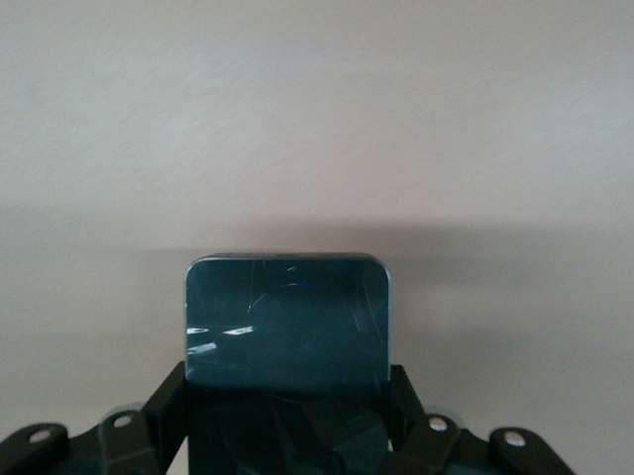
Of the black phone near (288, 317) and the spot at pixel (314, 32), the one sitting further away is the spot at pixel (314, 32).
In camera coordinates, the spot at pixel (334, 104) has a depth of 18.3 centimeters.
The camera sees the spot at pixel (565, 300) at a depth of 19.9 centimeters.
The real-world distance between the black phone near (288, 317) and the spot at pixel (78, 339) is approximately 13.0 centimeters.
The 3D distance between the spot at pixel (504, 193) and the spot at pixel (314, 32) comes to 12.1 centimeters.
The image puts the spot at pixel (78, 339) at a depth of 19.6 centimeters.
The image puts the spot at pixel (504, 193) at a depth of 19.0 centimeters.
